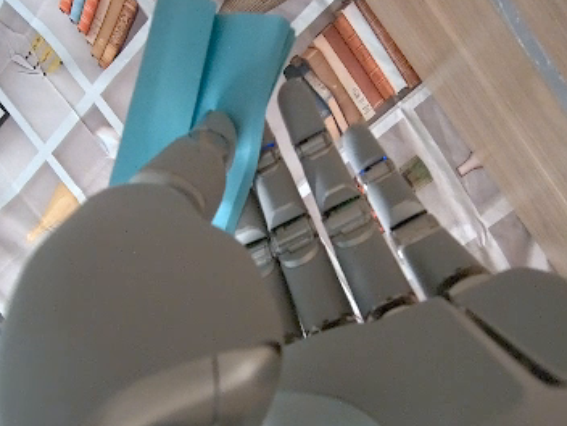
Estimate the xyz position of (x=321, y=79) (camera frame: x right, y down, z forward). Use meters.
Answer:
(0.051, -0.169, 0.517)

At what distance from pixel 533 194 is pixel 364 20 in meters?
0.286

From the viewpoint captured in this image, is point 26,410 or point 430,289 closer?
point 26,410

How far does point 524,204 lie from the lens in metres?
0.450

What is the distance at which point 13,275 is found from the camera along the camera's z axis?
2.205 feet

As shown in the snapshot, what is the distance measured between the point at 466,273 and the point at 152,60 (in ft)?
0.392

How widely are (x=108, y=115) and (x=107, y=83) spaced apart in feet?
0.148

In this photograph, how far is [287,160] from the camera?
21.42 inches

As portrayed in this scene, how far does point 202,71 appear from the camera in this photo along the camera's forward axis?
13.7cm

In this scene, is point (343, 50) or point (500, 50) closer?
point (500, 50)

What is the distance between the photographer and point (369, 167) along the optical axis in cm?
15.0

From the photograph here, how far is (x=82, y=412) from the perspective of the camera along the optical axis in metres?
0.038

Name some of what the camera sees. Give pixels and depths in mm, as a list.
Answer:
- blue paper [184,75]: 132 mm

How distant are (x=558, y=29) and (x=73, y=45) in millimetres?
627

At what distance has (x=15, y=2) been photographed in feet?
1.881

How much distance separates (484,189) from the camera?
504 millimetres

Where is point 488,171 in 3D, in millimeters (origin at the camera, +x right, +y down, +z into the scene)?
(269, -48, 488)

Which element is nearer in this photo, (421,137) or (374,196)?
(374,196)
